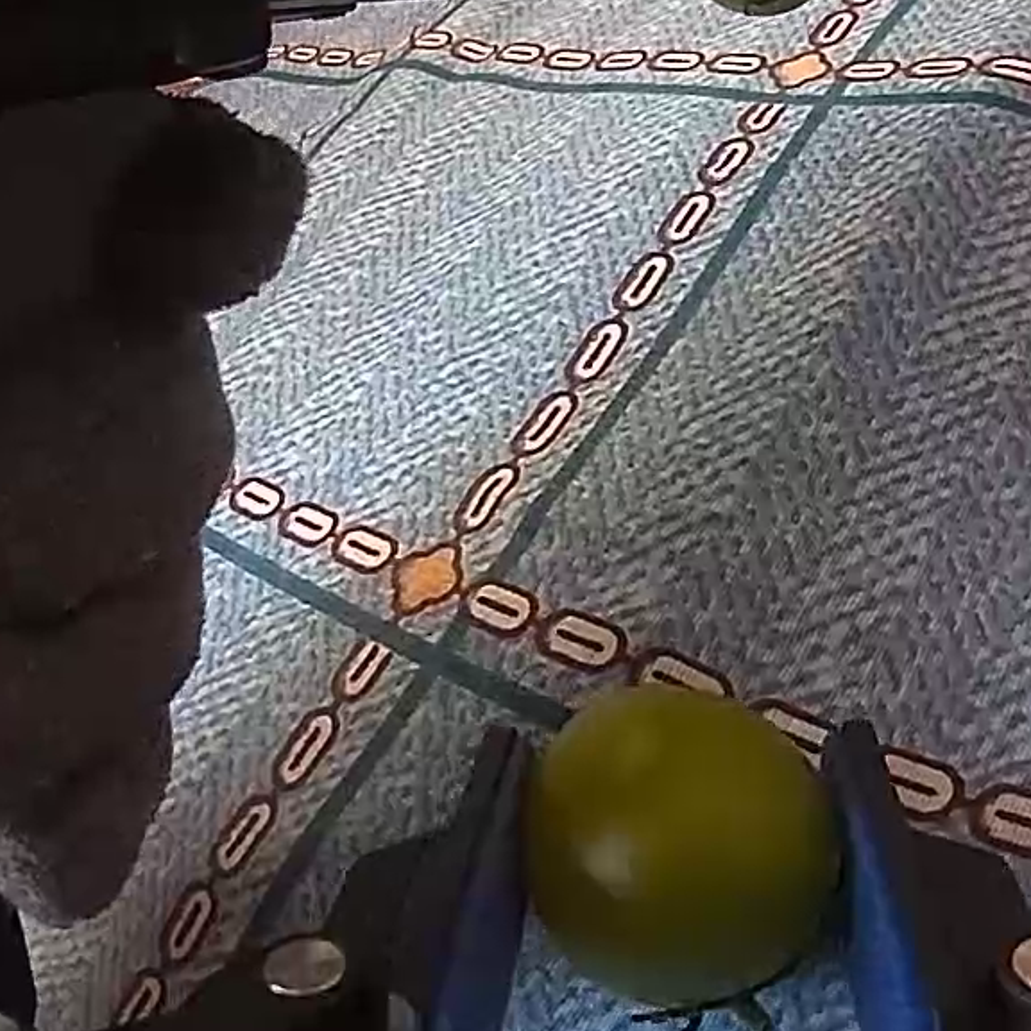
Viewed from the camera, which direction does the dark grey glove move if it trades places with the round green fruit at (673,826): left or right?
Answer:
right
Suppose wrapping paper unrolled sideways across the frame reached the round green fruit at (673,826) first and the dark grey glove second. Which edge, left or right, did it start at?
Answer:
right
